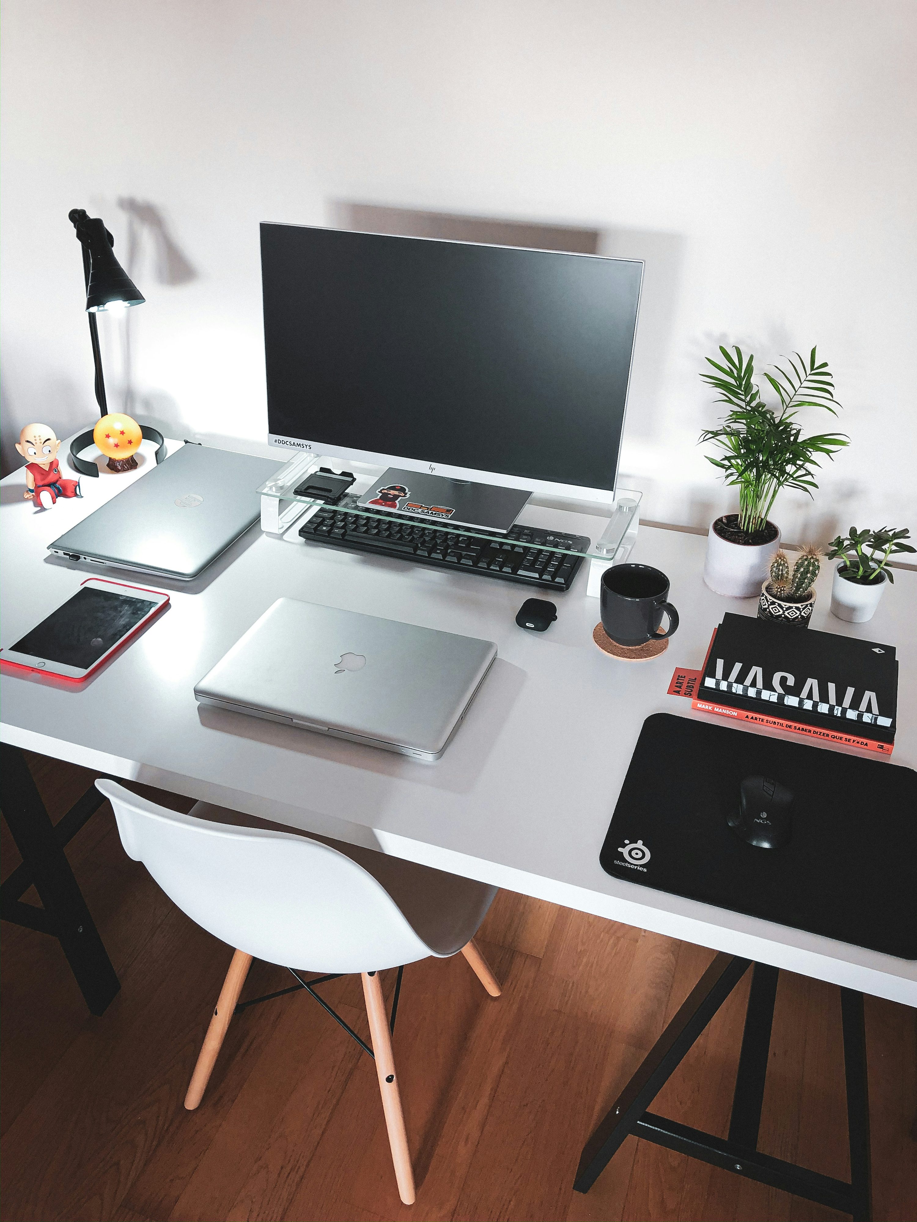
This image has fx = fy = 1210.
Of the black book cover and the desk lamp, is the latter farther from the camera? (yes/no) Yes
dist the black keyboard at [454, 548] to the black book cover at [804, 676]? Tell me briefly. Close to 0.53 metres.
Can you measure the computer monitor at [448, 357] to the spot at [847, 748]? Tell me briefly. Approximately 0.74 metres.
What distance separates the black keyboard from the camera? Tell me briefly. Roughly 1.76 metres from the viewpoint.
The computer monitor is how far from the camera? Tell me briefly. About 1.66 metres from the camera.
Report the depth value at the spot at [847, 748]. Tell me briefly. The camera is 1.48 metres from the spot at [847, 748].
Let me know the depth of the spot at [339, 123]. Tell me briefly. The spot at [339, 123] sits about 1.74 metres away.
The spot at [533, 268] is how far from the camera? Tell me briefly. 1.57 metres or so.
